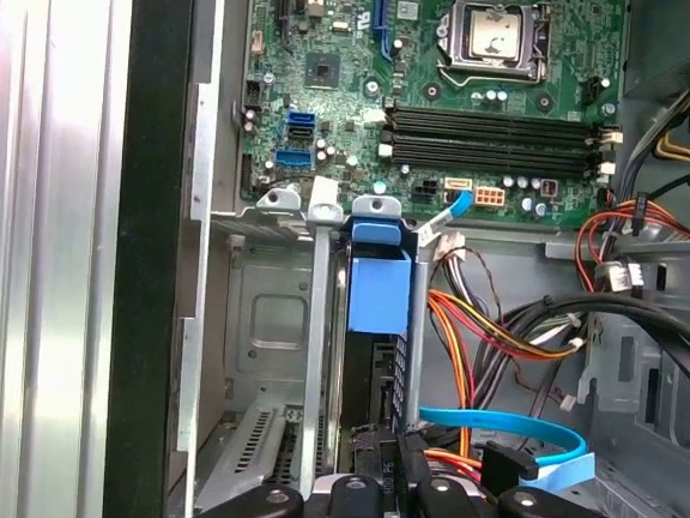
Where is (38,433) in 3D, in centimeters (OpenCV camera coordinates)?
(-21.1, 12.0, 32.3)

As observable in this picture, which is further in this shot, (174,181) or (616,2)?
(616,2)

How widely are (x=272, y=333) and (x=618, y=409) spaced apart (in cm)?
22.1

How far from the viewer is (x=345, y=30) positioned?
1.018ft

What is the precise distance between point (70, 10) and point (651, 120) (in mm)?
406

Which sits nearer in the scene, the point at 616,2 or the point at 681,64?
the point at 681,64

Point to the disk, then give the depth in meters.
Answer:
(376, 302), 0.170 meters

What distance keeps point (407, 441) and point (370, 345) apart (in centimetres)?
3.8

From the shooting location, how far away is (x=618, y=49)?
1.045ft

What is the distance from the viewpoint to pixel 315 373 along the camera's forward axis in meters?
0.172

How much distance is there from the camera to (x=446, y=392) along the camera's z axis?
12.67 inches

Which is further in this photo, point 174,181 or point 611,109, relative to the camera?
point 611,109

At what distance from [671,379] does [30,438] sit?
1.339 feet

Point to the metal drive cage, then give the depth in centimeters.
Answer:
[270,325], 32.4 centimeters

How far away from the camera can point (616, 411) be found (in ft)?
0.897

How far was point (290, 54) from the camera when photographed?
1.018 ft

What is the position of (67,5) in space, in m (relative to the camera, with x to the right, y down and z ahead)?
(-0.188, -0.172, 0.325)

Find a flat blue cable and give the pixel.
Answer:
(508, 427)

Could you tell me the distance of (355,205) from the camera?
0.168 meters

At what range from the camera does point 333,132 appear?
0.311m
